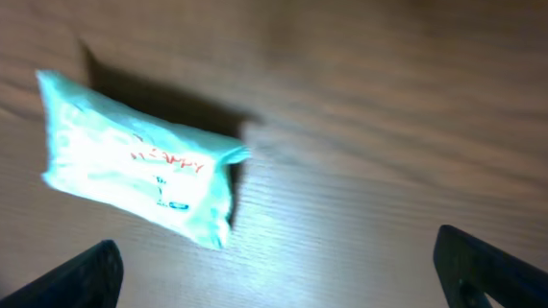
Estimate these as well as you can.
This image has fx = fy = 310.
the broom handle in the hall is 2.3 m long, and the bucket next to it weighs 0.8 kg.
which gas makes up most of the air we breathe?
nitrogen
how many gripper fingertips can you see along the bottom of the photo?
two of them
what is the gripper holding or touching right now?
nothing, it's empty
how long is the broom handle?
the broom handle is 2.3 m long.
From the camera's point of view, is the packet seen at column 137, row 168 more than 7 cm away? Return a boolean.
true
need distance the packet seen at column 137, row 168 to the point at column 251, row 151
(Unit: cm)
around 6.5 cm
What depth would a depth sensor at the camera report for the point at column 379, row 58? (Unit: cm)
around 16.4 cm
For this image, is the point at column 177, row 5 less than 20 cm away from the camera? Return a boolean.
true
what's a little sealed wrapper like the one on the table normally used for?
it's normally used to hold a small item, like a snack or a sweet, and keep it clean.
